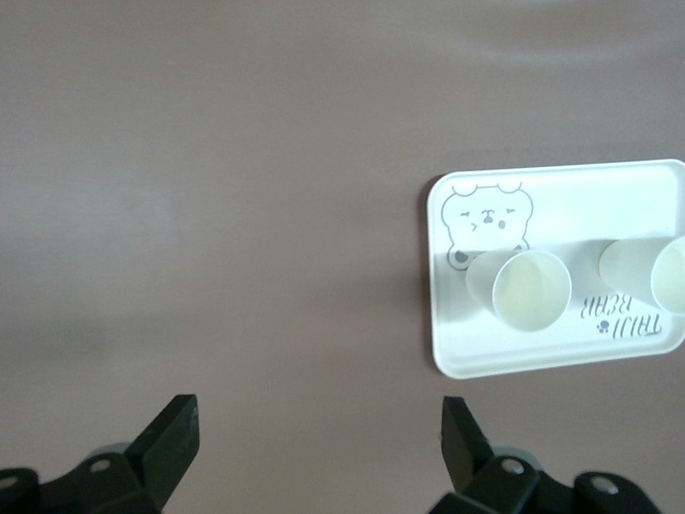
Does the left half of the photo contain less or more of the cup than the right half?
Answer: less
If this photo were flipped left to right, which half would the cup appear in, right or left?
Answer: left
